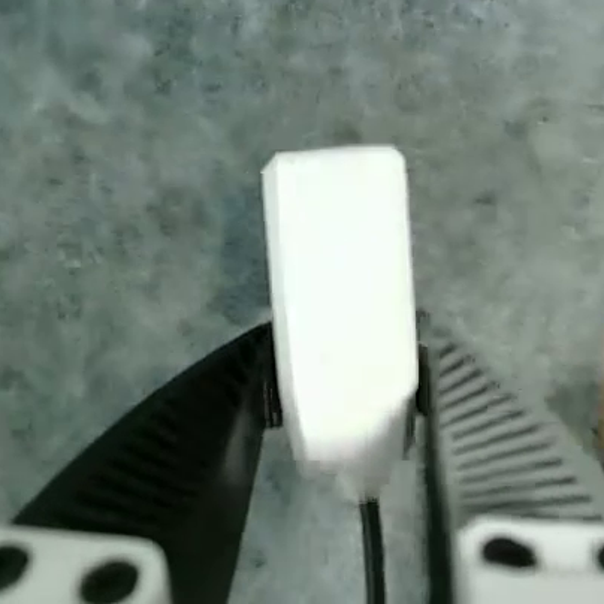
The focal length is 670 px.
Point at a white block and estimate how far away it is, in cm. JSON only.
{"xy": [335, 260], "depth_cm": 10.8}
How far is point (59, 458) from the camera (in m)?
0.161
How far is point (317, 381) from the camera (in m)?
0.111
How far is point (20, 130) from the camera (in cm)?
12.5
